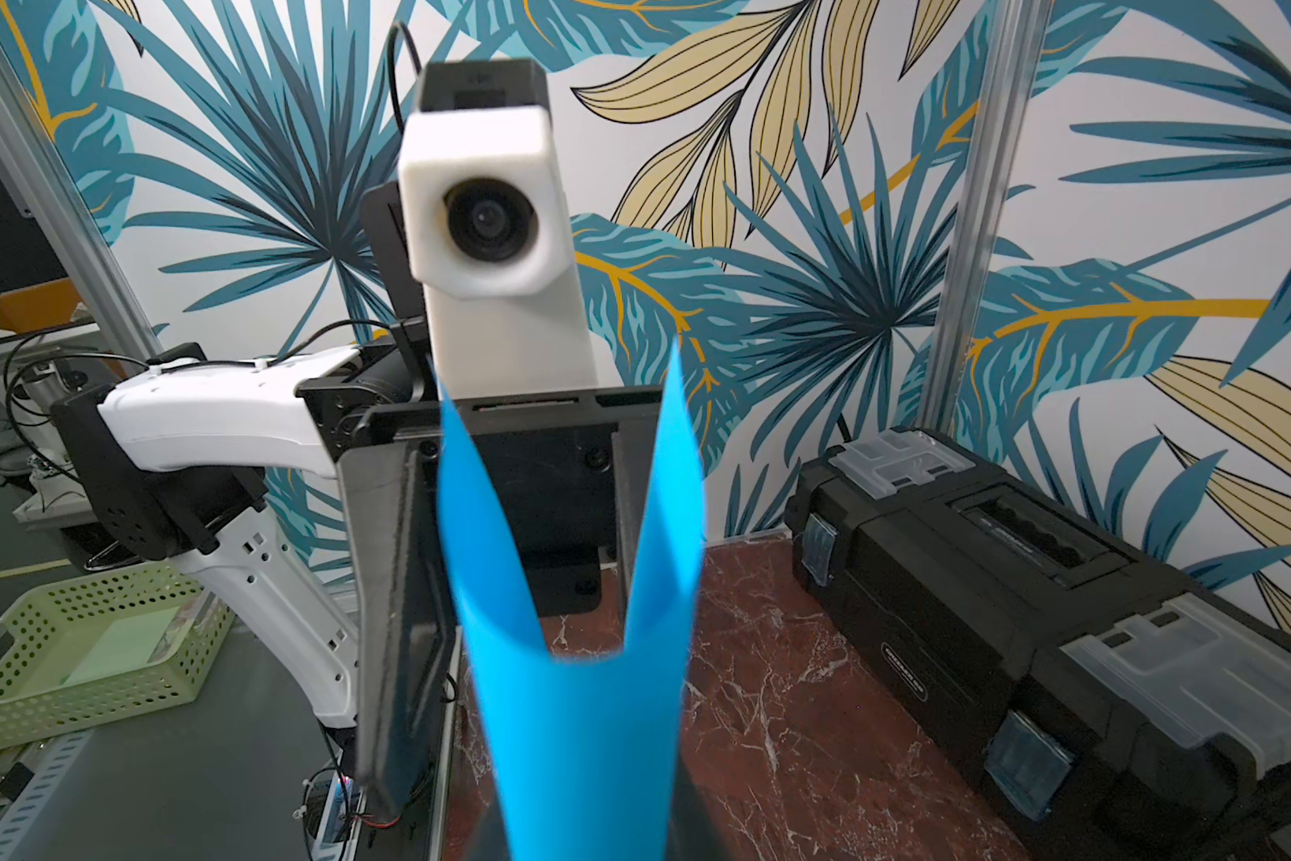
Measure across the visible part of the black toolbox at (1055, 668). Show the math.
True size ≈ 24.2 cm
Endpoints: (982, 795), (1127, 544)
Apparent size = √((1127 − 982)² + (795 − 544)²) = 290 px
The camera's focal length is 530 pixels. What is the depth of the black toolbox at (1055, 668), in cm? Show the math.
Depth = focal length × true size / apparent size = 530 × 24.2 / 290 = 44.2 cm
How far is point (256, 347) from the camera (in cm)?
64.8
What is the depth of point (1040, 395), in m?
0.625
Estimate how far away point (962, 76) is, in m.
0.585
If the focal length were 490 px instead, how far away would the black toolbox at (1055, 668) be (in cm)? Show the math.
Depth = focal length × true size / apparent size = 490 × 24.2 / 290 = 40.9 cm
